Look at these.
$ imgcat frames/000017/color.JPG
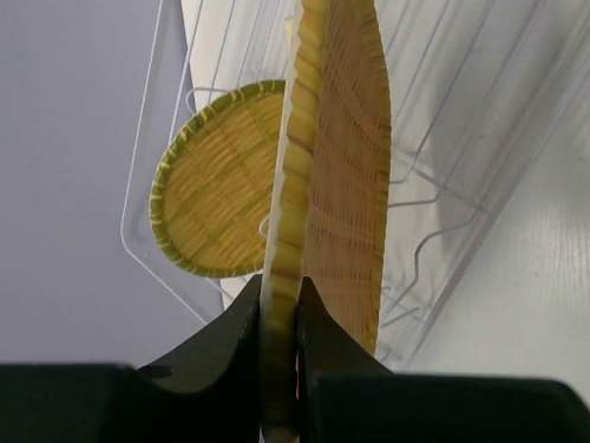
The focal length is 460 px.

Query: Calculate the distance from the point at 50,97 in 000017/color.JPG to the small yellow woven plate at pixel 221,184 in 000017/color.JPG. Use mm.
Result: 205 mm.
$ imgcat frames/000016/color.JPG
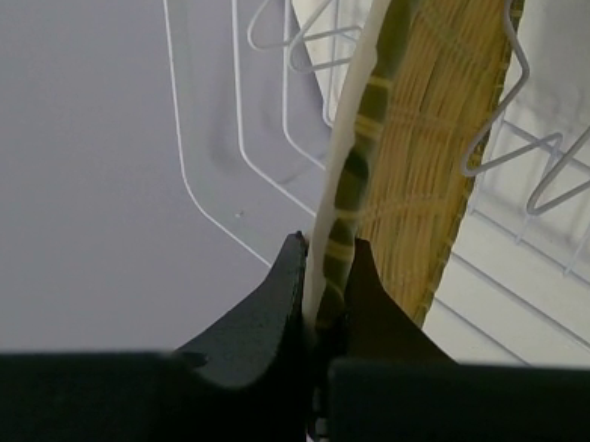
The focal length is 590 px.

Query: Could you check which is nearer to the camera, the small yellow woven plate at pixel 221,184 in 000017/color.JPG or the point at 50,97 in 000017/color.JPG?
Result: The small yellow woven plate at pixel 221,184 in 000017/color.JPG.
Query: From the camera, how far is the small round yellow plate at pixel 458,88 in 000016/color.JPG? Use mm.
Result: 173 mm.
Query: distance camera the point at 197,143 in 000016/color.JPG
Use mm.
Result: 354 mm.
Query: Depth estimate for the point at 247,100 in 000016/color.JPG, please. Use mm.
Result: 371 mm.
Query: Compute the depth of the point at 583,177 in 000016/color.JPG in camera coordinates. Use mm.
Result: 267 mm.
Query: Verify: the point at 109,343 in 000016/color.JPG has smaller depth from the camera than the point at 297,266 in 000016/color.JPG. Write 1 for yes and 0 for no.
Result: 0
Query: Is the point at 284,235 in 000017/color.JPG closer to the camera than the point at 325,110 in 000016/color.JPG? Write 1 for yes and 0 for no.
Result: 1
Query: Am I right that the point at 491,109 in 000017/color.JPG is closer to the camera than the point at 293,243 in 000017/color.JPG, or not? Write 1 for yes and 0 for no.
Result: 0
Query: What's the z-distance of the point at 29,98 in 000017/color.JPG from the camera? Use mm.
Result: 412 mm.
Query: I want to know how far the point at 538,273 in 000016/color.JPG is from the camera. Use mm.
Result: 317 mm.
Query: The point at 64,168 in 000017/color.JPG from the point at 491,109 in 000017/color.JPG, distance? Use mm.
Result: 375 mm.
